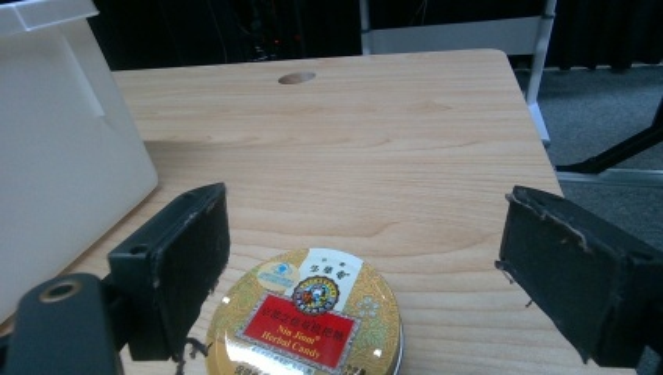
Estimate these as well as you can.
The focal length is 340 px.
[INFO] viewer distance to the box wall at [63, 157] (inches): 7
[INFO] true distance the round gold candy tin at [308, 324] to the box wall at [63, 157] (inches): 6
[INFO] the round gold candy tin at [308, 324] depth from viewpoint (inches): 5
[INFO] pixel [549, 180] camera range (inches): 8
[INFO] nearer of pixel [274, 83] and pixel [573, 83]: pixel [274, 83]
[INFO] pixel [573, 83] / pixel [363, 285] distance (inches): 85
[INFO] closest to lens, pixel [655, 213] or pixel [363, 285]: pixel [363, 285]
